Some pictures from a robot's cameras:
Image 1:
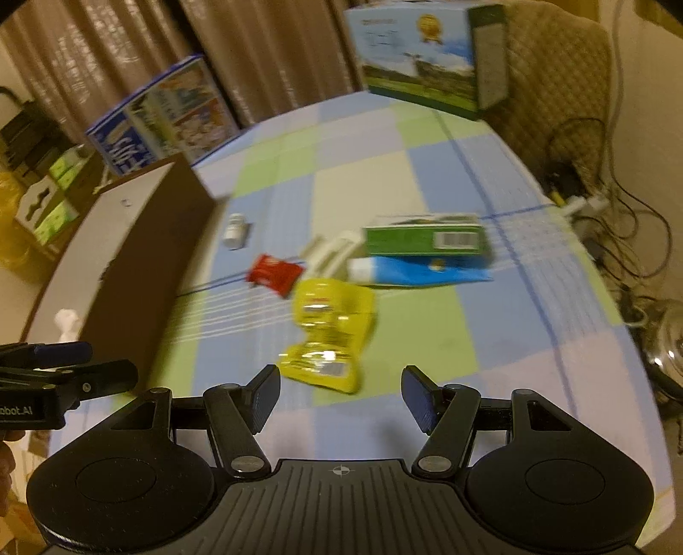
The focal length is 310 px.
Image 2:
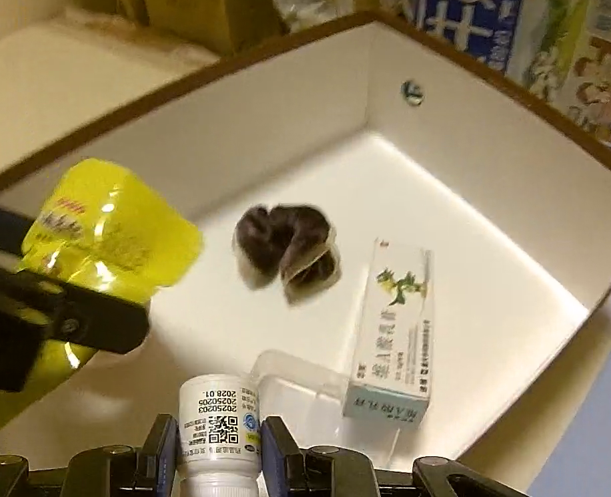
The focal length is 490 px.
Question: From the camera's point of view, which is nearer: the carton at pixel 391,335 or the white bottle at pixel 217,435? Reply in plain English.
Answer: That's the white bottle.

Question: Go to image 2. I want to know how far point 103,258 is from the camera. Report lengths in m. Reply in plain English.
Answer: Somewhere near 0.152 meters.

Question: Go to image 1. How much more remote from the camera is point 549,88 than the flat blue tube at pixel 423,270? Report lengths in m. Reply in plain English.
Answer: Close to 0.185 meters.

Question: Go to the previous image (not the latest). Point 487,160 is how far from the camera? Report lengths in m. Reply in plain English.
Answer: The depth is 0.380 meters.

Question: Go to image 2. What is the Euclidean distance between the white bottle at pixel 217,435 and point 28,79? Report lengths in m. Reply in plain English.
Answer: Roughly 1.229 meters.

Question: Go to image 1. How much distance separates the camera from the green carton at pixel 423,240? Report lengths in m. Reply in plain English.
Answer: The camera is 0.291 meters from the green carton at pixel 423,240.

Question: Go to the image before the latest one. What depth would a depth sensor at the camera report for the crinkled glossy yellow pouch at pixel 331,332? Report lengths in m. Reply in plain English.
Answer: Its depth is about 0.290 meters.

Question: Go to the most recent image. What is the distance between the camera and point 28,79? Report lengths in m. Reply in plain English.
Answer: 1.047 meters.

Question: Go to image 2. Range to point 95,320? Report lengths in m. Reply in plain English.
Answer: I'd estimate 0.130 meters.

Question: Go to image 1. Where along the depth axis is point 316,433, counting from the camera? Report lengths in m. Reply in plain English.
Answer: 0.256 meters.

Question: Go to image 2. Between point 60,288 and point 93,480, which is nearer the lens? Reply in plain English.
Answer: Should be point 93,480.

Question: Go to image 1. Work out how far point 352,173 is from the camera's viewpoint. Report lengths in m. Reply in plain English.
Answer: 0.436 meters.

